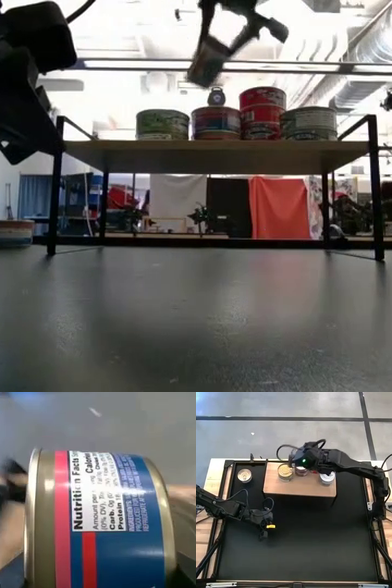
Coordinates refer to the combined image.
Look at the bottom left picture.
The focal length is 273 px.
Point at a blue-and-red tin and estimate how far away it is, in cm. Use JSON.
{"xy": [99, 554], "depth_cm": 7.6}
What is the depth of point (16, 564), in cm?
8.3
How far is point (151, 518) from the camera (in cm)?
8.2
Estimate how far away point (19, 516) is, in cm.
53.9
